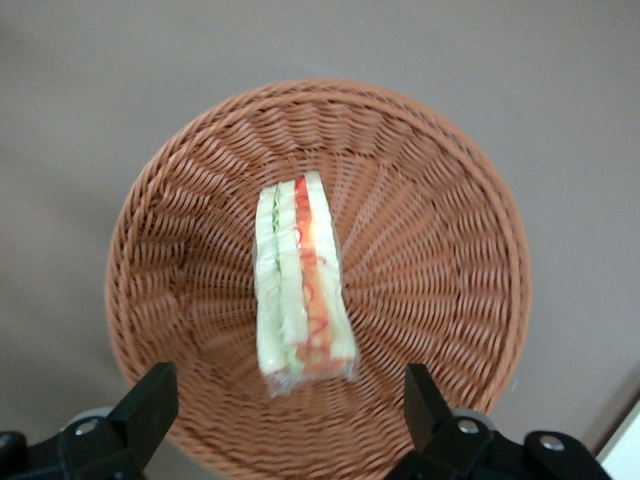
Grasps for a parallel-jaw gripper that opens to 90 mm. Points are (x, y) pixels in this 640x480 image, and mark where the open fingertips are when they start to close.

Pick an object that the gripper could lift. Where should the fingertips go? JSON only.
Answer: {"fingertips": [[244, 324], [353, 290]]}

